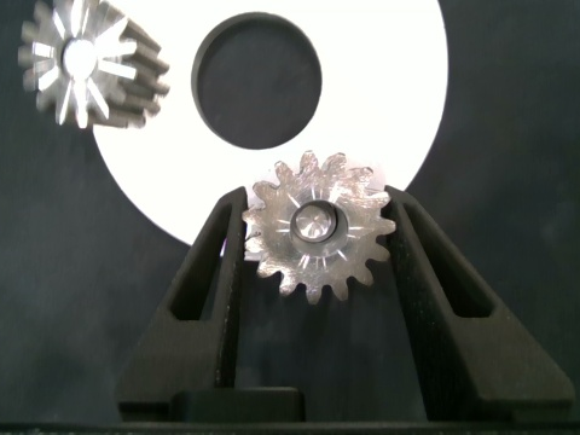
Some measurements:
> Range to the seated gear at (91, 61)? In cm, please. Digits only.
12.3
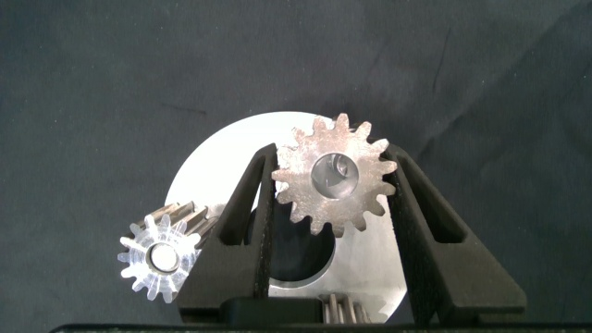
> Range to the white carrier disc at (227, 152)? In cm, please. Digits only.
15.4
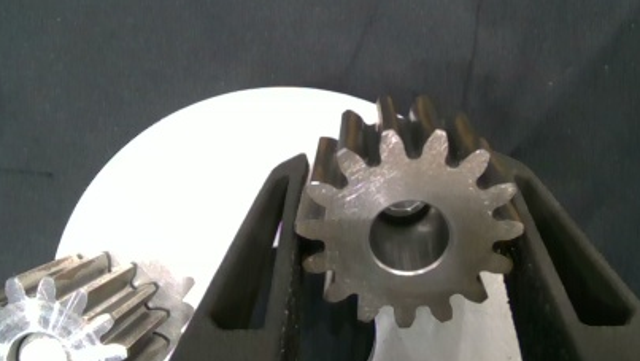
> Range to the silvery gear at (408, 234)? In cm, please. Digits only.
10.2
